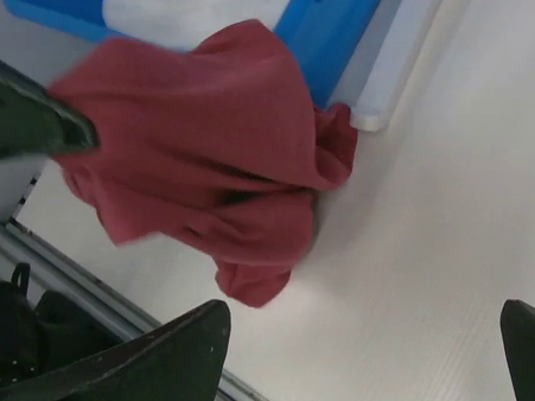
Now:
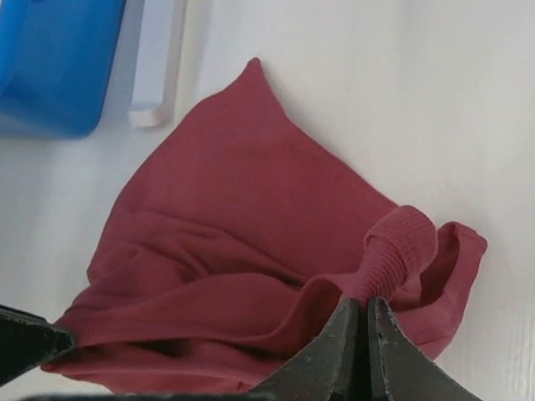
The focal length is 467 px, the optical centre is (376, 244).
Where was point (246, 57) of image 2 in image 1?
[476, 87]
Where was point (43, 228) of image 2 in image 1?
hidden
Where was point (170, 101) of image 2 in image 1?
[389, 111]
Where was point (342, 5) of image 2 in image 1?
out of view
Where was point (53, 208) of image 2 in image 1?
hidden
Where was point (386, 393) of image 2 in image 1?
on the gripper
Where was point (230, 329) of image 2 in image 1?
hidden
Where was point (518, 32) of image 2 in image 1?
out of view
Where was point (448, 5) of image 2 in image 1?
out of view
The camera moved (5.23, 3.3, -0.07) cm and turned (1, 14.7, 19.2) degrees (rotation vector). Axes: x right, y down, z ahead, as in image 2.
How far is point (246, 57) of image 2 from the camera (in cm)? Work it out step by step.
Same point in image 1: (476, 87)
Lens distortion: small
With the camera's turn undone = (476, 87) rotated by (-1, -14.7, -19.2) degrees = (302, 93)
Disparity in x = 302 − 246 = 56 px
Pixels from centre = 302 − 376 = -74 px
Depth = (focal length × move right − pixels from centre × move ahead) ÷ disparity = (467 × 5.23 − (-74) × (-0.07)) ÷ 56 = (2442.41 − 5.18) ÷ 56 = 2437.23 ÷ 56 = 43.5 cm
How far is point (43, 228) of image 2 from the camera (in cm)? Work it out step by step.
Same point in image 1: hidden, so can't triangulate
Depth by eye ≈ 42.6 cm
